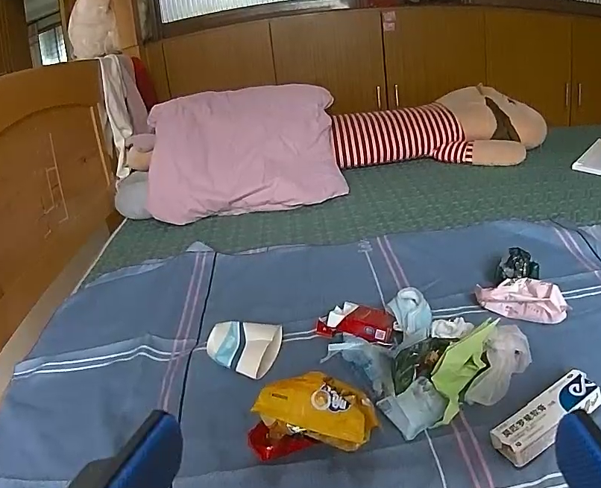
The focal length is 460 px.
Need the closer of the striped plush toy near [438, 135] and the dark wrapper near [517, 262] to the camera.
the dark wrapper
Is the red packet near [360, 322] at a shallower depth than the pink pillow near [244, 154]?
yes
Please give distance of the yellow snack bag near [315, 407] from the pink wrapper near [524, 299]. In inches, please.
13.4 in
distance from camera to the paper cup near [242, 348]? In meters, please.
0.590 m
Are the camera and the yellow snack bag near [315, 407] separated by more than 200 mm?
yes
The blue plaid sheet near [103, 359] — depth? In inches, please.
25.6 in
